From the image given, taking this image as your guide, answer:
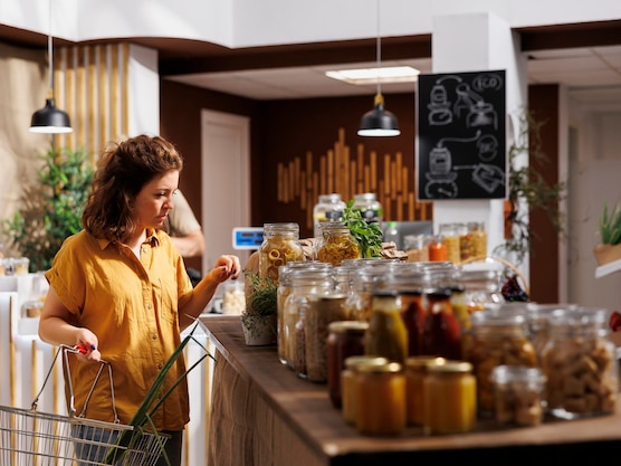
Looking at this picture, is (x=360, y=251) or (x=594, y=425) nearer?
(x=594, y=425)

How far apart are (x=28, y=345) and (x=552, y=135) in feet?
22.6

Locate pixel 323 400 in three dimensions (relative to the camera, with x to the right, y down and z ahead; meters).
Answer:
(0.02, 0.29, 1.77)

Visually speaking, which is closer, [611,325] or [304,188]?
[611,325]

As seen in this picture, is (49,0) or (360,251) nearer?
(360,251)

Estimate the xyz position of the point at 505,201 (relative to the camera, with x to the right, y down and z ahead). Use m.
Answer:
(1.43, -0.23, 7.50)

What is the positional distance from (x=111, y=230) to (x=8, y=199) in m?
5.37

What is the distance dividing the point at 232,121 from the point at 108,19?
9.97 feet

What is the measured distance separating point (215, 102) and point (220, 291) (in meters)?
3.97

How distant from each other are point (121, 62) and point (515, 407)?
7.16 m

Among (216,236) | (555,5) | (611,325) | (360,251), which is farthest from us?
(216,236)

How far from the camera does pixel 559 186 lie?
7.42 meters

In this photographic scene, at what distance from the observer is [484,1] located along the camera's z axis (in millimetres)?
7394

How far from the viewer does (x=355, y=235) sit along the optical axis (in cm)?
279

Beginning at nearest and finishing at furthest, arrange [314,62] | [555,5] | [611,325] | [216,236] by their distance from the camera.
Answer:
1. [611,325]
2. [555,5]
3. [314,62]
4. [216,236]

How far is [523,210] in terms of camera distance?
780cm

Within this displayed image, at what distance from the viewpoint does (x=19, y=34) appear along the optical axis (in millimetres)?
7613

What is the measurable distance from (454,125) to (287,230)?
4590mm

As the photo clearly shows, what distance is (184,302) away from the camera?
10.4 ft

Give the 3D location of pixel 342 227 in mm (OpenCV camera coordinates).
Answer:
(85, -15, 2740)

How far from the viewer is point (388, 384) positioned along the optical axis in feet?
4.98

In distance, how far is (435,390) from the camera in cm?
151

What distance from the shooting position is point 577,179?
10600 mm
